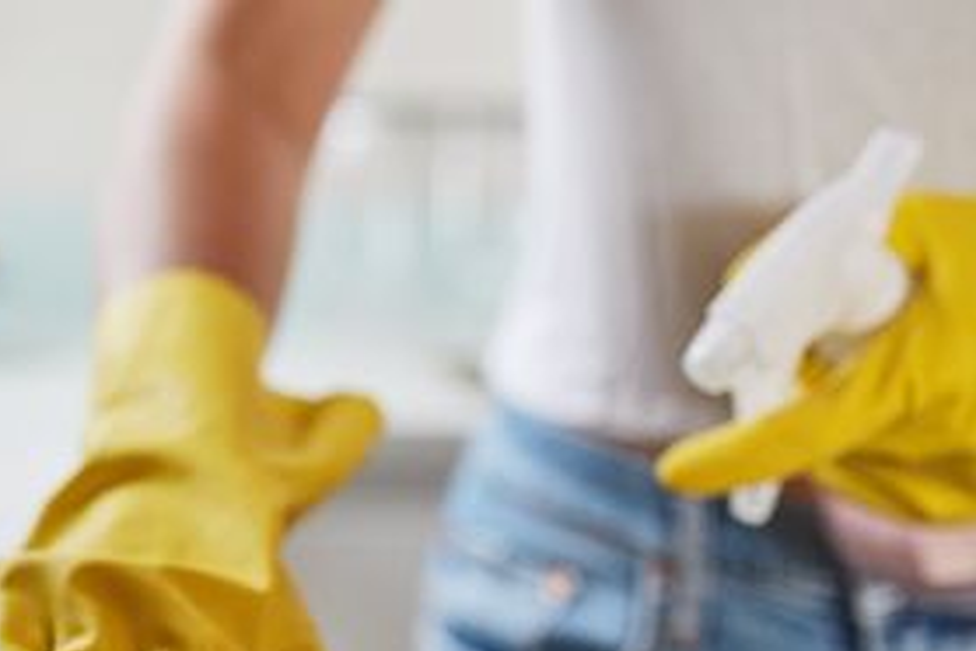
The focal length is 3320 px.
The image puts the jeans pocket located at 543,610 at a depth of 139 centimetres.
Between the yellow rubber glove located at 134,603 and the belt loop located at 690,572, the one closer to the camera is the yellow rubber glove.
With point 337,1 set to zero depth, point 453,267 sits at 110 centimetres.
